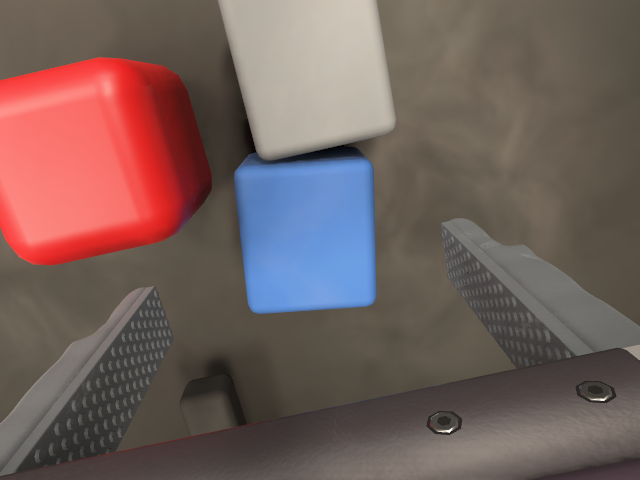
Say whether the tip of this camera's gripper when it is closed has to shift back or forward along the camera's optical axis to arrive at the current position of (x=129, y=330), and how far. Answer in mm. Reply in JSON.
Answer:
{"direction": "back", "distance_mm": 31}

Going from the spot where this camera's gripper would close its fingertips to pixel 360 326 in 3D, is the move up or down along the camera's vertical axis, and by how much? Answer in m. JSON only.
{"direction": "down", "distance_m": 0.038}

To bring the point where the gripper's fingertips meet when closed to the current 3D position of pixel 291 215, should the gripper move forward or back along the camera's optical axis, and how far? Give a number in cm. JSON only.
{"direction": "forward", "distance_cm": 3.5}

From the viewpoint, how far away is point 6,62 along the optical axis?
9.72 inches

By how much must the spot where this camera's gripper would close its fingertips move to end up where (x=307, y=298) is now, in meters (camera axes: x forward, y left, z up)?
(0.048, 0.000, -0.012)

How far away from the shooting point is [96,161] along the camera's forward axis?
176 millimetres

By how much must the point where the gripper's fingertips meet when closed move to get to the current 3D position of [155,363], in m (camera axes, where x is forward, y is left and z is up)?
(-0.018, 0.051, -0.027)

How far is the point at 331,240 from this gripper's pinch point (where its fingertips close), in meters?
0.04

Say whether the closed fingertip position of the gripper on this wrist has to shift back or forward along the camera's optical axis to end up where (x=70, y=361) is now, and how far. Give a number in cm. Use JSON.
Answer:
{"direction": "back", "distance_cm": 5.1}

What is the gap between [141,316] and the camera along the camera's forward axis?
164mm

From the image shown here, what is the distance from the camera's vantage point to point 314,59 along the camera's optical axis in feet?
0.66

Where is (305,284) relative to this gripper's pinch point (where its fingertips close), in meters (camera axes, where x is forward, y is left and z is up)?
(0.046, 0.001, -0.005)

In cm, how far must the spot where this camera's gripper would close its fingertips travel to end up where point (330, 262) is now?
4.5

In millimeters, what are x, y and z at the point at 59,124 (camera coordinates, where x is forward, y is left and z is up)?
(171, 94, 42)

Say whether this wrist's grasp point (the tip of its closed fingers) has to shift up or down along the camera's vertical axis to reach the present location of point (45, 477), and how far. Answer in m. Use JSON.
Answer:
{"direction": "down", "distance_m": 0.020}

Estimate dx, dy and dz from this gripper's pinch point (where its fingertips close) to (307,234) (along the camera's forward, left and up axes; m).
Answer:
(0.038, -0.001, 0.019)

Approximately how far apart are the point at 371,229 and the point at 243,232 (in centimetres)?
6.0

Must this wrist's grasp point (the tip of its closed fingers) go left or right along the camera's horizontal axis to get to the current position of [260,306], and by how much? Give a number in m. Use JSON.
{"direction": "left", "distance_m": 0.023}

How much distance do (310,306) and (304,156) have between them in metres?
0.07

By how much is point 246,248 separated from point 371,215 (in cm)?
6.1
